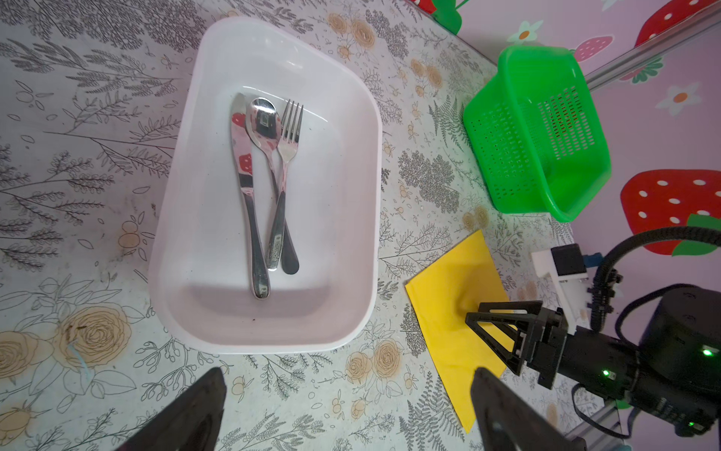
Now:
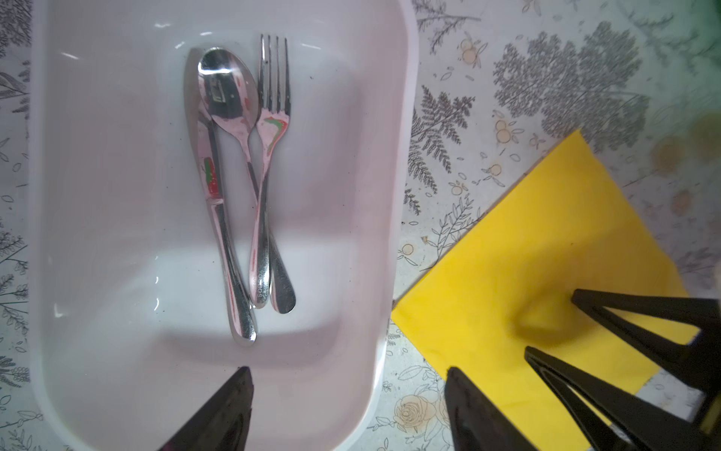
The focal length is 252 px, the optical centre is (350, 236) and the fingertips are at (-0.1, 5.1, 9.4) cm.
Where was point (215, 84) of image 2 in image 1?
[263, 114]
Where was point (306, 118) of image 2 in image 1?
[306, 152]
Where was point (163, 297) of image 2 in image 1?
[193, 259]
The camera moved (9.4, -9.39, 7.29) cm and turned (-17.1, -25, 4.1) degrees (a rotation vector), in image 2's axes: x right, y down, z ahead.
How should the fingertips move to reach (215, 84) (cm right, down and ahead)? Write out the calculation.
In image 1: (263, 114)
Lens distortion: small
Without the rotation = (263, 114) rotated by (17.1, 25, -4.1) degrees = (358, 18)
Shift in x = 358 − 215 = 143 px
Pixels from centre = 358 − 350 = 8 px
Depth = (focal length × move right − pixels from centre × move ahead) / shift = (252 × 9.4 − 8 × 7.29) / 143 = (2368.8 − 58.32) / 143 = 2310.48 / 143 = 16.2 cm
Right of the camera ≈ -8.7 cm
Down from the camera ≈ -9.1 cm
From the fingertips = (right, down, depth) − fingertips = (-8.7, -9.1, 16.2) − (-0.1, 5.1, 9.4) = (-8.6, -14.2, 6.8) cm
Between the fingers? no
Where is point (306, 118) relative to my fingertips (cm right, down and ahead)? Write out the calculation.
In image 1: (306, 152)
Lens distortion: small
Without the rotation = (306, 152) rotated by (17.1, 25, -4.1) degrees = (410, 53)
Shift in x = 410 − 306 = 104 px
Pixels from centre = 410 − 350 = 60 px
Depth = (focal length × move right − pixels from centre × move ahead) / shift = (252 × 9.4 − 60 × 7.29) / 104 = (2368.8 − 437.4) / 104 = 1931.4 / 104 = 18.6 cm
Right of the camera ≈ -3.3 cm
Down from the camera ≈ -8.1 cm
From the fingertips = (right, down, depth) − fingertips = (-3.3, -8.1, 18.6) − (-0.1, 5.1, 9.4) = (-3.2, -13.2, 9.2) cm
Between the fingers? no
